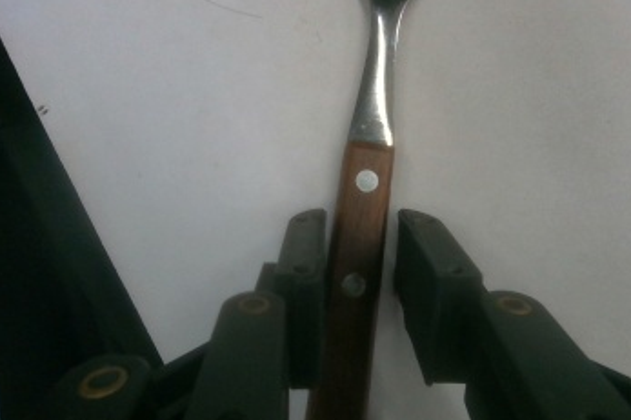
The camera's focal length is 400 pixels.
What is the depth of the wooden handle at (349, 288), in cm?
8.7
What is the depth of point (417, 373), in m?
0.109
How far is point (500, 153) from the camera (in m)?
0.111
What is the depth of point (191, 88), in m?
0.114
